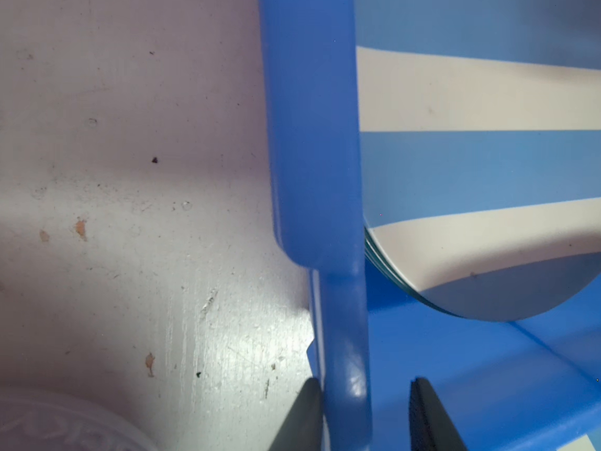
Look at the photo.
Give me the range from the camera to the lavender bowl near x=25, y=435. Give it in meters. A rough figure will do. Its depth is about 0.13 meters.
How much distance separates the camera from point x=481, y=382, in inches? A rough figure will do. Maybe 5 inches.
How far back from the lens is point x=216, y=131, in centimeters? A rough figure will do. The depth is 17 centimeters.
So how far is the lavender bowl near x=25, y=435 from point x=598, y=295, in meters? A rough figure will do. 0.25 meters
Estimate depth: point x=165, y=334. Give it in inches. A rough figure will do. Roughly 7 inches from the viewpoint.
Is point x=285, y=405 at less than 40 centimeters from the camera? yes
